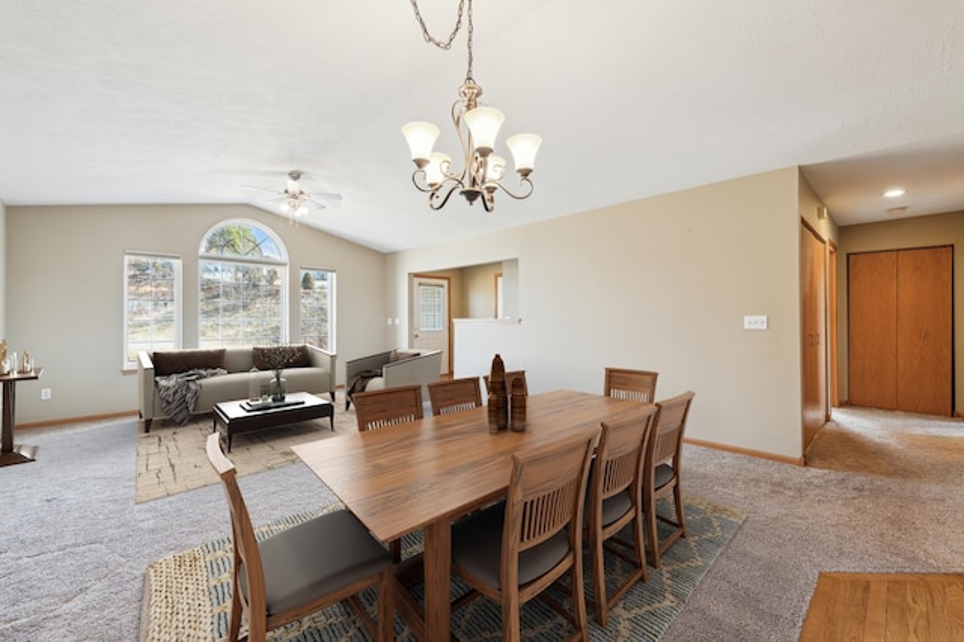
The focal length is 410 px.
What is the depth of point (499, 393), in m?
2.064
